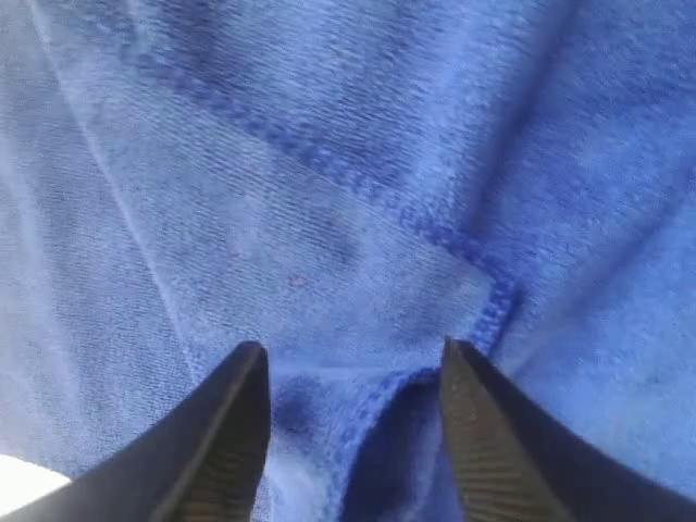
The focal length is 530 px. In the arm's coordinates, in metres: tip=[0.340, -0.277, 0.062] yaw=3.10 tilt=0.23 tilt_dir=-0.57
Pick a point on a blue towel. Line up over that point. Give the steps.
Blue towel: at (334, 182)
Spot straight below the gripper: (368, 339)
Gap right in the picture ~ -0.009 m
Gap up in the picture ~ 0.041 m
Picture right, in the arm's axes = (cos(yaw), sin(yaw)) = (cos(3.10), sin(3.10)) = (-0.999, 0.042)
Picture up, in the arm's axes = (-sin(yaw), cos(yaw)) = (-0.042, -0.999)
Move = gap right * picture right + gap up * picture up = -0.009 * (-0.999, 0.042) + 0.041 * (-0.042, -0.999) = (0.007, -0.041) m
New position = tip + move = (0.340, -0.277) + (0.007, -0.041) = (0.347, -0.318) m
Length of the move = sqrt(0.007**2 + (-0.041)**2) = 0.042 m
Lined up before the move (within 0.02 m)? 0.042 >= 0.02, so no
